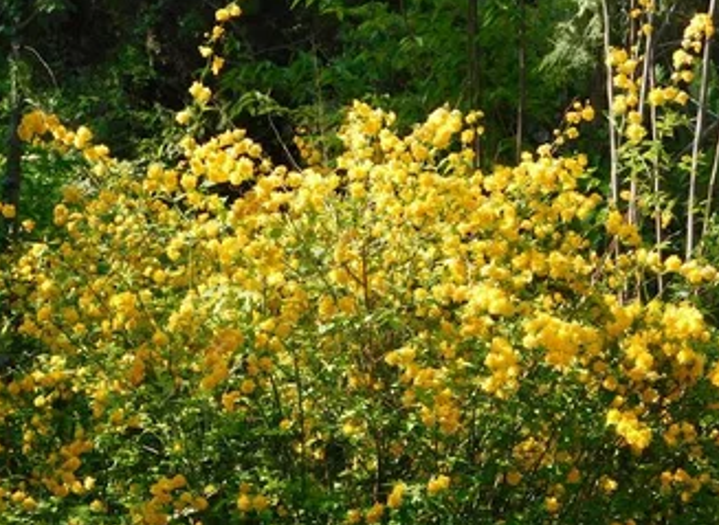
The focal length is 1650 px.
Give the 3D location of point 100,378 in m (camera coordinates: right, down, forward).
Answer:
(-0.73, 0.33, 4.64)

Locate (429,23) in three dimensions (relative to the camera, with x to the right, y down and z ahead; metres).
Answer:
(0.33, -1.11, 7.73)

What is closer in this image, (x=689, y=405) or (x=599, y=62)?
(x=689, y=405)

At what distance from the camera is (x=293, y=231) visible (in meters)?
4.49

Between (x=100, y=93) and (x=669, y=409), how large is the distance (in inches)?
273

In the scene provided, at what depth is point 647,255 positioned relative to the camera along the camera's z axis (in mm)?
4315

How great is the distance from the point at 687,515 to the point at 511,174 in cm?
107

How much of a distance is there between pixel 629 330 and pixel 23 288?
1744 mm

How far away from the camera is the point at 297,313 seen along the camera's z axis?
14.7ft

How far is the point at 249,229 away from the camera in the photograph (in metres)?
4.68

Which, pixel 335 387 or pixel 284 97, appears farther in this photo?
pixel 284 97

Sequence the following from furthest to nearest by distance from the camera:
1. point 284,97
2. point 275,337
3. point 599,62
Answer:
1. point 284,97
2. point 599,62
3. point 275,337

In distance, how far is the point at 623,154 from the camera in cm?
531

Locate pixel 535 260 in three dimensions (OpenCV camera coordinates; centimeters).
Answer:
(45, -1, 422)

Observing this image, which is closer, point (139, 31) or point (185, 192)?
point (185, 192)

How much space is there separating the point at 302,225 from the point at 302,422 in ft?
1.77

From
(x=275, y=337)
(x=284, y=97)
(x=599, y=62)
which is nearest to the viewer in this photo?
(x=275, y=337)

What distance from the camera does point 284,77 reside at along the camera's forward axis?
9.85m

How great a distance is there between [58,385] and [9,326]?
0.26 m

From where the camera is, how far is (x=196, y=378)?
177 inches

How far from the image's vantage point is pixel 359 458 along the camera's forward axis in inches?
181

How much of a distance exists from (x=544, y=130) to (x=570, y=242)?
5.16m

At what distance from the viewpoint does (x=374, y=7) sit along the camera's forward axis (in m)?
8.08
